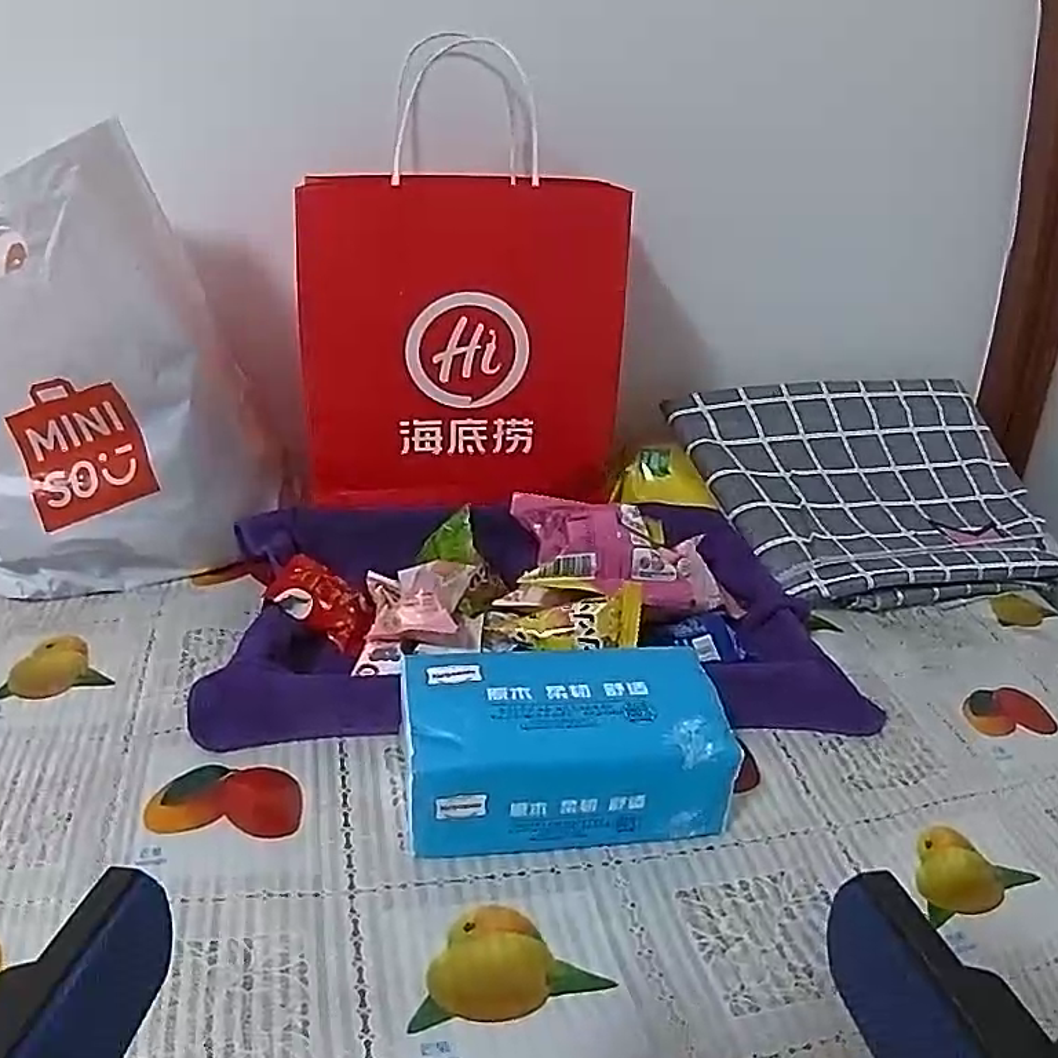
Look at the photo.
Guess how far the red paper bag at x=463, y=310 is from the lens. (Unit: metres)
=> I'd say 0.540 metres.
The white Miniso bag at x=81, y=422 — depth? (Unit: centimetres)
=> Estimated at 49.7 centimetres.
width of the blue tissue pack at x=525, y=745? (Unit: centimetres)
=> About 9.6 centimetres across.
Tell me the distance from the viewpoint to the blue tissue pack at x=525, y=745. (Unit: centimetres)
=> It's about 37.5 centimetres away.
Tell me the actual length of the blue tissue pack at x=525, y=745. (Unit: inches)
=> Probably 6.0 inches.
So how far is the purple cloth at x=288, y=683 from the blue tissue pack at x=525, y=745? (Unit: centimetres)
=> approx 14.1 centimetres
